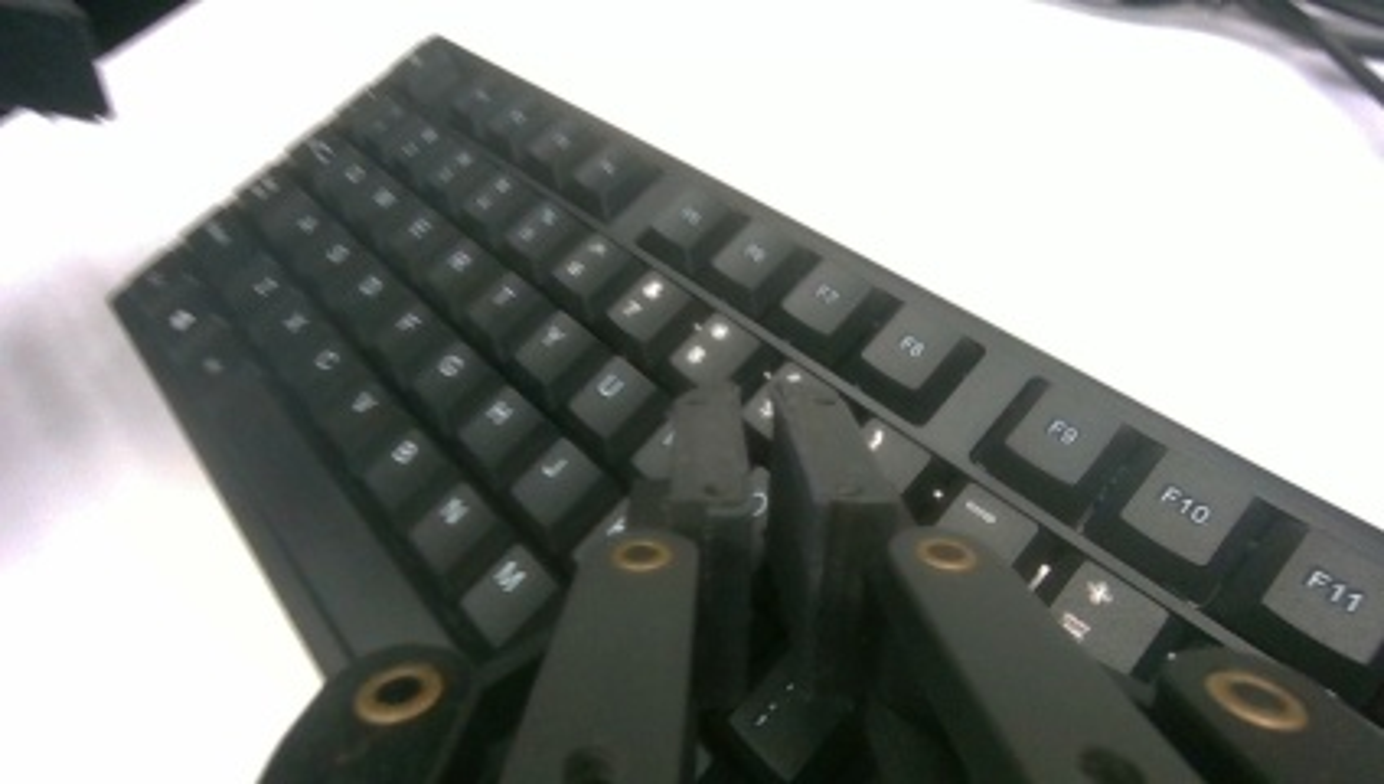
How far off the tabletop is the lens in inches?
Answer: 5.2
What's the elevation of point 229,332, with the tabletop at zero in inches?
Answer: 0.7
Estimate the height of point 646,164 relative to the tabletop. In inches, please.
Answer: 0.9
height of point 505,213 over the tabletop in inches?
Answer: 0.9
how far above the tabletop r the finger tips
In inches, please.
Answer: 1.3
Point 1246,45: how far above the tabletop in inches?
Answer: 0.0
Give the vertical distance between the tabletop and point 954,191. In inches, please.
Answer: 0.0
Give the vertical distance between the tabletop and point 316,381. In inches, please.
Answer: 0.8
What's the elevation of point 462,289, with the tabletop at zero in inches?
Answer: 0.8
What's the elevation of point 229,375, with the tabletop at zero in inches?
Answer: 0.7
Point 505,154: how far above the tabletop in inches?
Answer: 0.7
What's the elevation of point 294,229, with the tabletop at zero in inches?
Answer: 0.8
